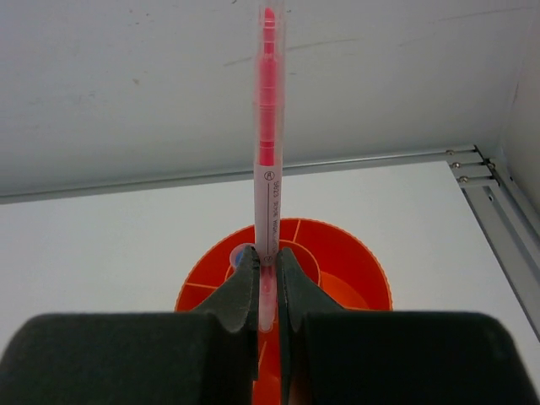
The range from the camera to the spot at (461,50) is 40.4 cm.
Along the camera's viewing axis, the spot at (181,229) is 42.9 cm out.
The distance from the camera to the spot at (472,225) is 35.4 cm.
